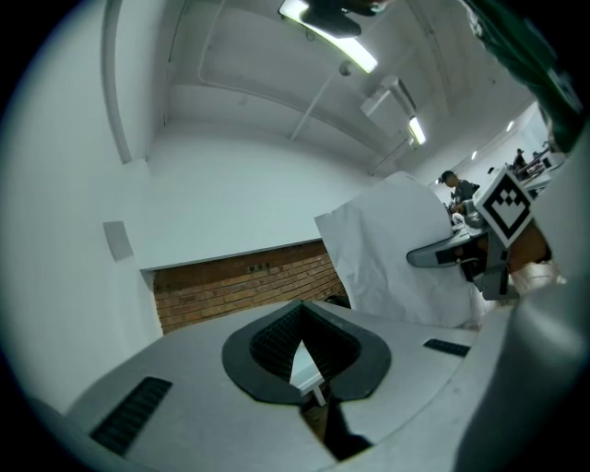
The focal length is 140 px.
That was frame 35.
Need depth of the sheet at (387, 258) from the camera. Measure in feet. 0.7 ft
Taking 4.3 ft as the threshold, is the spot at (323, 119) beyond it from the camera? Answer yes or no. yes
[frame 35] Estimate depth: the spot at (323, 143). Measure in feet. 7.1 ft
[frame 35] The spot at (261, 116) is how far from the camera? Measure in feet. 4.8 ft
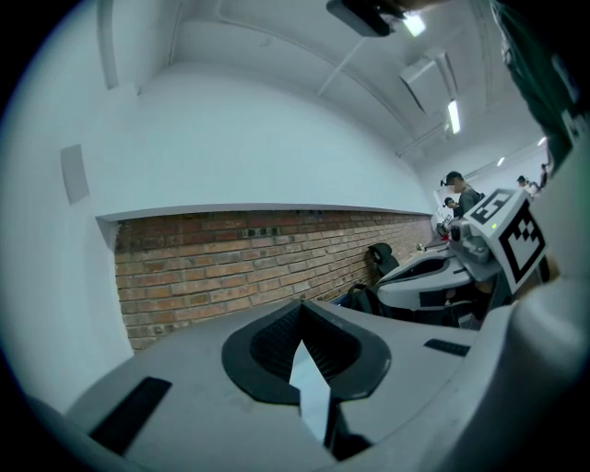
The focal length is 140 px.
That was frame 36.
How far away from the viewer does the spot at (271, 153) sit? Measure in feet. 2.4 ft
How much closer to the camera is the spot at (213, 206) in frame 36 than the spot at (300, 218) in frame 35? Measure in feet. 2.4 ft
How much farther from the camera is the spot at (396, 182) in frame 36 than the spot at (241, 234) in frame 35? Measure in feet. 2.5 ft
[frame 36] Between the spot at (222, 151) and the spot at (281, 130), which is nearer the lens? the spot at (222, 151)
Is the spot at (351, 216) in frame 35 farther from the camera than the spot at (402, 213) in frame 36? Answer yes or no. no
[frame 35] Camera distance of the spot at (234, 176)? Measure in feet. 3.7 ft
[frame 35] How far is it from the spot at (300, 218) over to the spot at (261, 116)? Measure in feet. 4.8 ft
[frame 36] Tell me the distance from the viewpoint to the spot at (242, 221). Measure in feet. 2.4 ft
